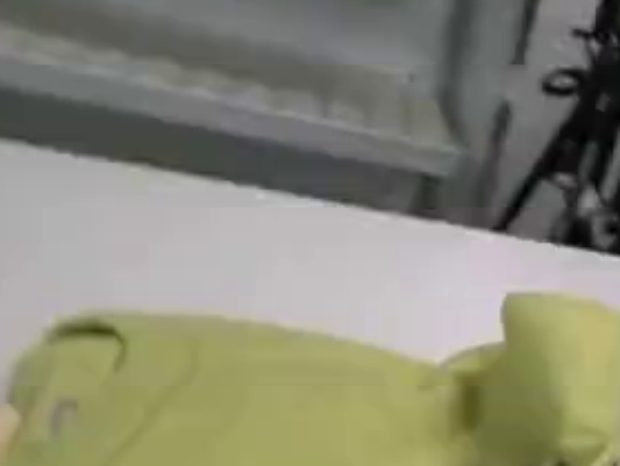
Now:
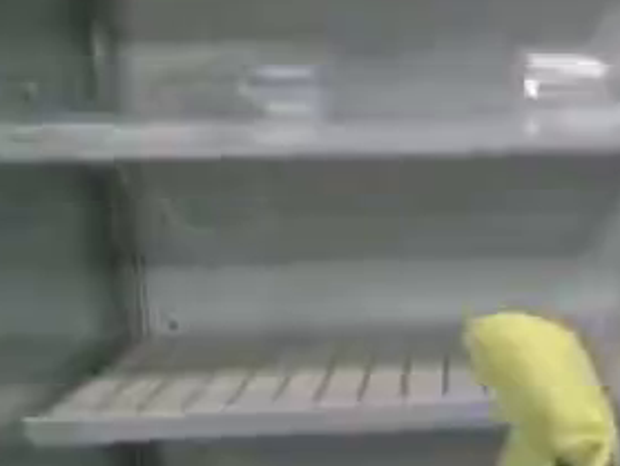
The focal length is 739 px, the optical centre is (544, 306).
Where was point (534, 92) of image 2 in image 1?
out of view
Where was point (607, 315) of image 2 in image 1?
[402, 82]
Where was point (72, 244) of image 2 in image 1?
out of view
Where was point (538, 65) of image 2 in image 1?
out of view
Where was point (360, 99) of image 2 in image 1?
out of view
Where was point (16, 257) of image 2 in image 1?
out of view
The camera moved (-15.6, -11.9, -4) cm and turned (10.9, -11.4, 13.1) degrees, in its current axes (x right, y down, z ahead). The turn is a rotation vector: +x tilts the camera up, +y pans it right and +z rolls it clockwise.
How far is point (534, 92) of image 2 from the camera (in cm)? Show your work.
Same point in image 1: out of view, so can't triangulate
Depth by eye ≈ 133.4 cm
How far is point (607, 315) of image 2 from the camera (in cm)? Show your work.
Same point in image 1: (402, 82)
Lens distortion: small
With the camera's turn undone = (402, 82) rotated by (-10.9, 11.4, -13.1) degrees = (524, 250)
Parallax in x = 524 − 607 = -83 px
Pixels from centre = 524 − 544 = -20 px
Depth = (focal length × move right − pixels from centre × move ahead) / parallax = (739 × (-15.6) − (-20) × (-4)) / (-83) = (-11528.4 − 80) / (-83) = -11608.4 / (-83) = 139.9 cm
